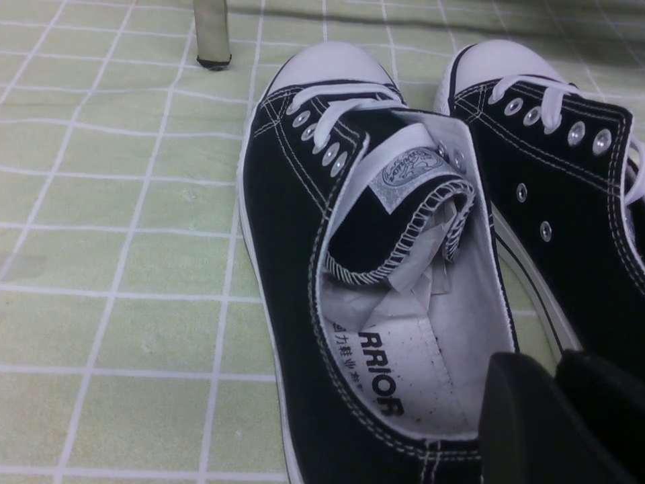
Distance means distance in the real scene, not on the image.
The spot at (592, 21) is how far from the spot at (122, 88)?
Approximately 37.4cm.
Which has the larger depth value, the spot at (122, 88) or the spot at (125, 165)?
The spot at (122, 88).
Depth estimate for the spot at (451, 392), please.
Approximately 21.8cm.
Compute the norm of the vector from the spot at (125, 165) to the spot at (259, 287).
Approximately 11.0cm.
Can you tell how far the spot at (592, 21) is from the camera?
Approximately 50.1cm.
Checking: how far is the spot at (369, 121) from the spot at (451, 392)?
Approximately 10.7cm.
